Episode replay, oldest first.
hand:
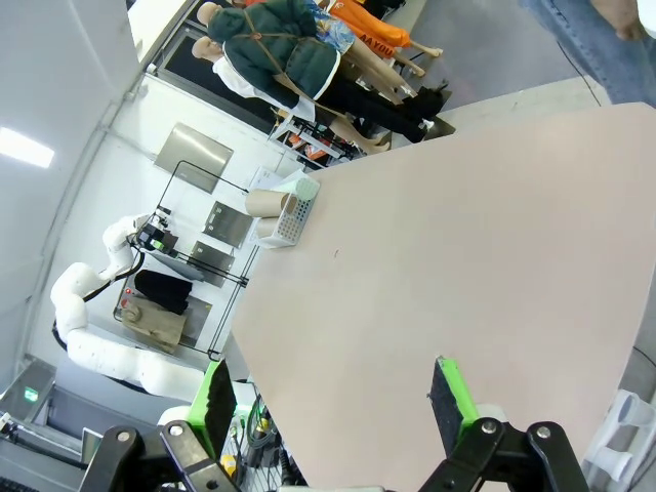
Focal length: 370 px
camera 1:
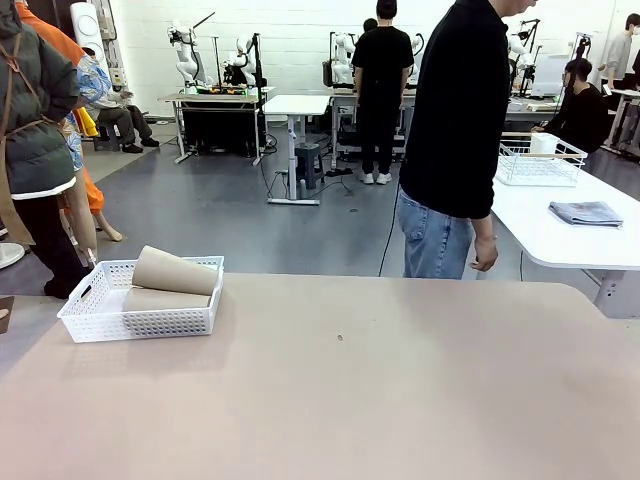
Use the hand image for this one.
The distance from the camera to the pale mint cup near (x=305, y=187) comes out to 1.013 meters.
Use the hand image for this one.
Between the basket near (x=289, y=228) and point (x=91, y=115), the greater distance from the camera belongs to point (x=91, y=115).
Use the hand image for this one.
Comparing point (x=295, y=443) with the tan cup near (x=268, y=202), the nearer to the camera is point (x=295, y=443).
